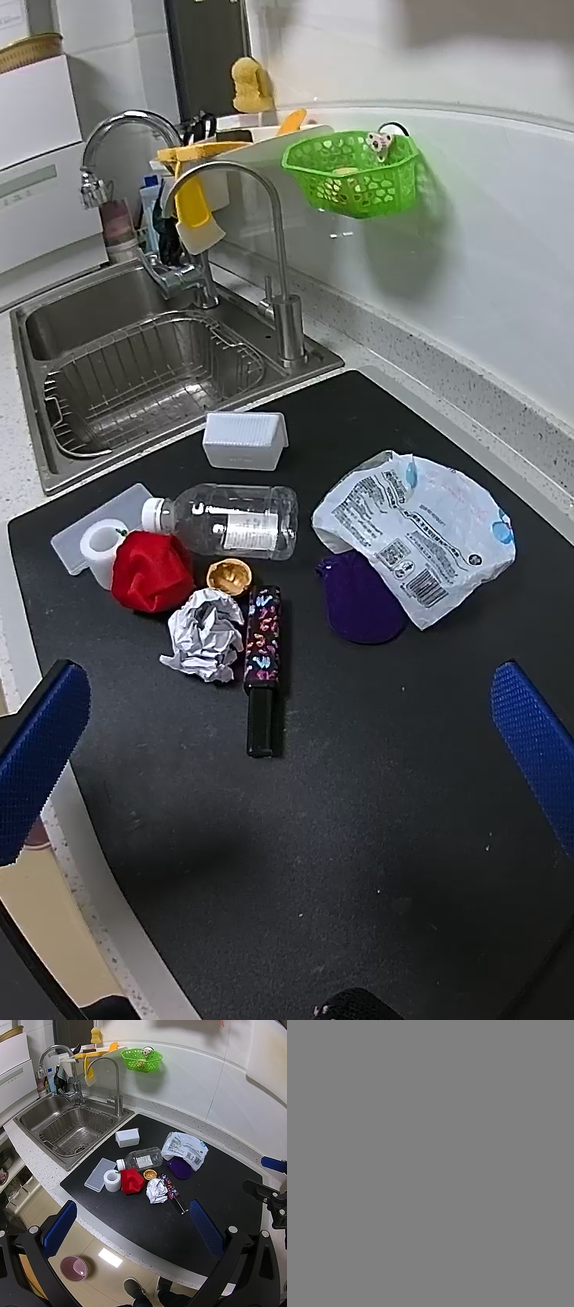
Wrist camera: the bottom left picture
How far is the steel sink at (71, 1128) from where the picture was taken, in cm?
roughly 66.1 centimeters

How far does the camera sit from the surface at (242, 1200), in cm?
roughly 35.9 centimeters

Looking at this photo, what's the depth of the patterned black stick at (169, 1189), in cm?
roughly 34.8 centimeters

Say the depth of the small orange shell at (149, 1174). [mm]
roughly 387 millimeters

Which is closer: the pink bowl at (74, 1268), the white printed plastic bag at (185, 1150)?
the white printed plastic bag

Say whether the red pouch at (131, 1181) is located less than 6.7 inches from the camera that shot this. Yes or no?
no

